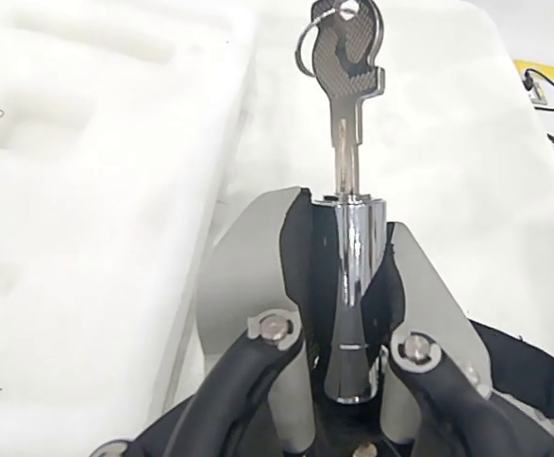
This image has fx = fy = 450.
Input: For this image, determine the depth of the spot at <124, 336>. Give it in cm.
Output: 19.5 centimeters
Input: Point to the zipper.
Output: This photo doesn't show any zipper.
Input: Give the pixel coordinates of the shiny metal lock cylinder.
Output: <348, 297>
